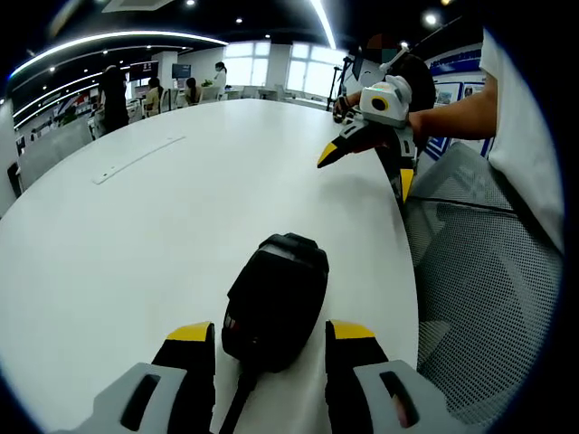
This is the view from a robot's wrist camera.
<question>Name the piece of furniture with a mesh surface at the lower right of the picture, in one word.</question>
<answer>Chair</answer>
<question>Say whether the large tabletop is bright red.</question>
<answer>No, the tabletop is white.</answer>
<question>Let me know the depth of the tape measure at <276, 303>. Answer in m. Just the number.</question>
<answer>0.08</answer>
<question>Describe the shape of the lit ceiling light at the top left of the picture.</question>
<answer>It is a long, thin curved strip.</answer>
